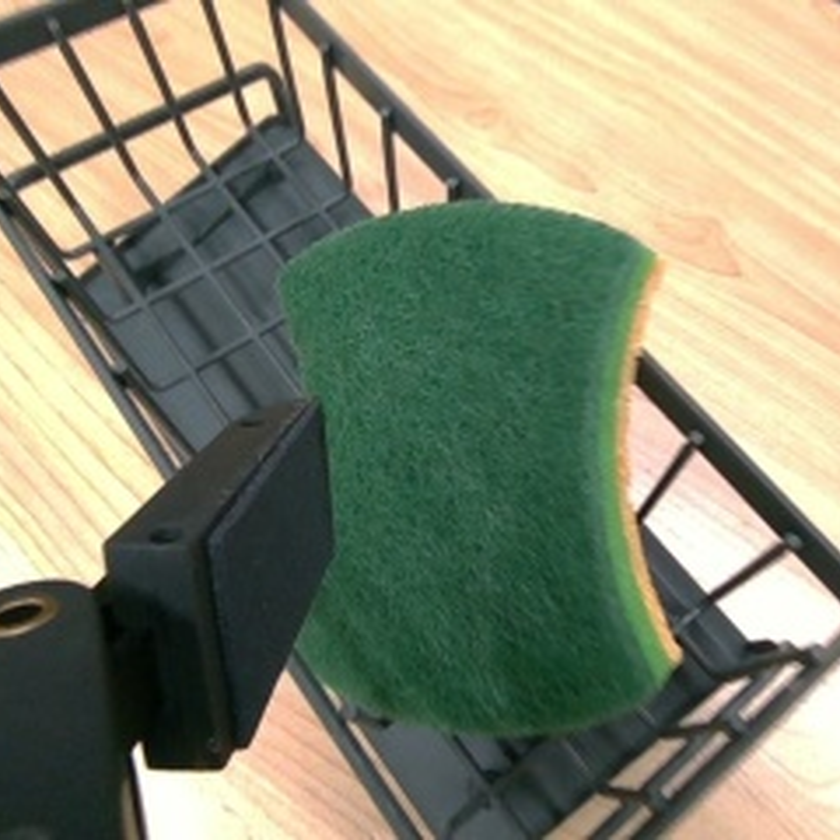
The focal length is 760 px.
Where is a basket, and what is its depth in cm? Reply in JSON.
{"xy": [236, 201], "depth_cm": 24.8}
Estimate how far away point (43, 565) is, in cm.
22.9
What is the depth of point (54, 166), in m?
0.218
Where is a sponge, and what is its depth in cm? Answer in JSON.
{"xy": [463, 306], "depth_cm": 14.1}
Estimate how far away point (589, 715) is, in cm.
13.6
